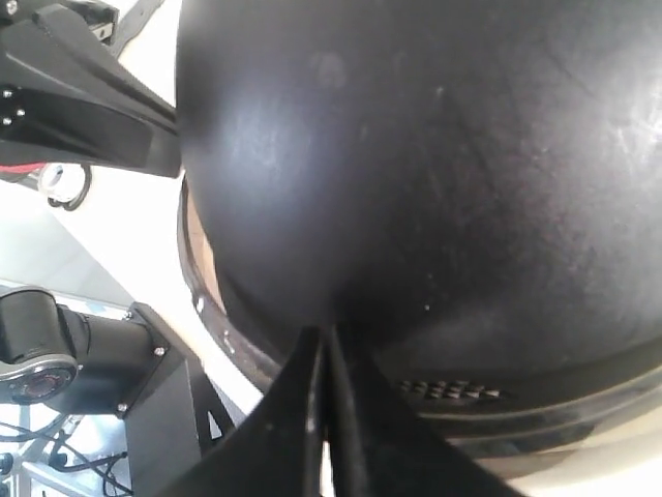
> how far the point at 334,25 from the point at 593,300
(Unit: mm)
77 millimetres
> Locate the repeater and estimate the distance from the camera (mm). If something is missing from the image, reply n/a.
n/a
